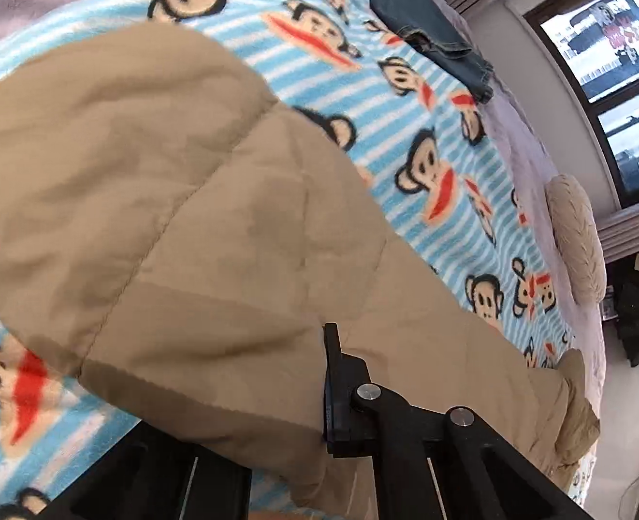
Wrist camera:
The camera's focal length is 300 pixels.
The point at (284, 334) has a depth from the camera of 3.3 in.
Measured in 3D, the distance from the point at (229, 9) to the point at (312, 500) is 9.5 in.
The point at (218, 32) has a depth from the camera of 4.5 in.
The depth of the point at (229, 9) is 4.8 in.
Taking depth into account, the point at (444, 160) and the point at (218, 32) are 7.4 in apart.
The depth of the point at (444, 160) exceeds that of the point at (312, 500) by 5.3 in.
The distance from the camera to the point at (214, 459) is 2.2 in.
